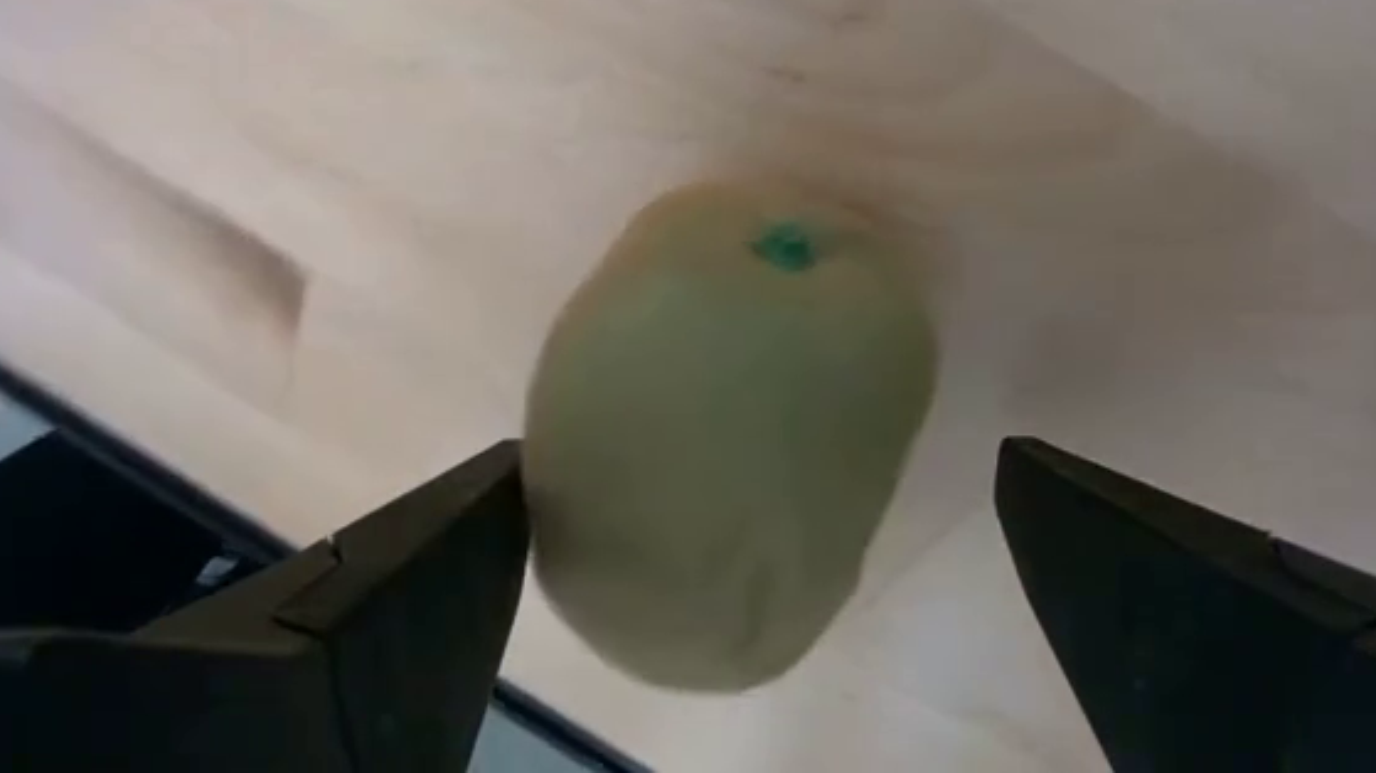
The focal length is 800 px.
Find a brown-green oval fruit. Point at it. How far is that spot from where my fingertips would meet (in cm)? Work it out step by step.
Where the fingertips would meet: pixel (763, 468), depth ≈ 10.9 cm
Brown-green oval fruit: pixel (734, 390), depth ≈ 8.2 cm
Forward = object depth - fingertip depth = 8.2 - 10.9 = -2.7 cm
Right of the fingertips ≈ -0.6 cm
Down from the fingertips ≈ -1.3 cm
Distance = √(forward² + right² + down²) = √((-2.7)² + (-0.6)² + (-1.3)²) = 3.1 cm
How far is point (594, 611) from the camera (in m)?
0.099
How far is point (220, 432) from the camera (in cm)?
19.7
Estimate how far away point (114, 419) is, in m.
0.215
